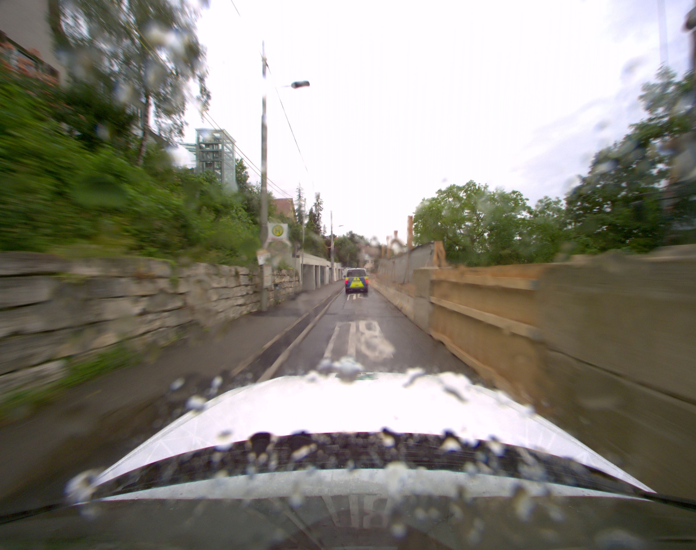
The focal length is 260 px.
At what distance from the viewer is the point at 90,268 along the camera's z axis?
390 cm

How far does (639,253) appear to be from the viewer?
1656mm

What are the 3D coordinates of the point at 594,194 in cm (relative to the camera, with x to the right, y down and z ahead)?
(1442, -463, 1552)

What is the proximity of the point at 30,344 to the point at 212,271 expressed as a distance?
14.1 feet

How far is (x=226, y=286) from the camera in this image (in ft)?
25.8

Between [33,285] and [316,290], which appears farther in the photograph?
[316,290]

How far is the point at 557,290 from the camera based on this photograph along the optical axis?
2.33 m

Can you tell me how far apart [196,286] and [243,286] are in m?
2.63

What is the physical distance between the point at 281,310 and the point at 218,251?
298 cm

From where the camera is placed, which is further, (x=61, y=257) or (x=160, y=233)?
(x=160, y=233)

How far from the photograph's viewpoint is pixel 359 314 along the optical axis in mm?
9337

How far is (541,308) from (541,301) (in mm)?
63

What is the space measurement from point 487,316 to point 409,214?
9.09 metres

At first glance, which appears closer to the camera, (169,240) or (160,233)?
(160,233)

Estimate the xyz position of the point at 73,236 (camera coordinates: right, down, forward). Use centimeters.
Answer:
(-481, -63, 448)

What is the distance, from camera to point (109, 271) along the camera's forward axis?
421 cm

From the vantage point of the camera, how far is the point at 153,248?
228 inches

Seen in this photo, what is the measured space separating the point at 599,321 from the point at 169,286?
263 inches

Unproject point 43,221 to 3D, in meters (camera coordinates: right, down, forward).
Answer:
(-4.70, -0.78, 3.96)

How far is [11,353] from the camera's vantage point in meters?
2.84

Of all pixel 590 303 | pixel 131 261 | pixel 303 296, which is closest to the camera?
pixel 590 303

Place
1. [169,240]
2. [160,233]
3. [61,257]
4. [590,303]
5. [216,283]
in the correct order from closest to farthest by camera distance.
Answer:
[590,303]
[61,257]
[160,233]
[169,240]
[216,283]

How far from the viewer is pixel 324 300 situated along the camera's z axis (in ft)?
44.7
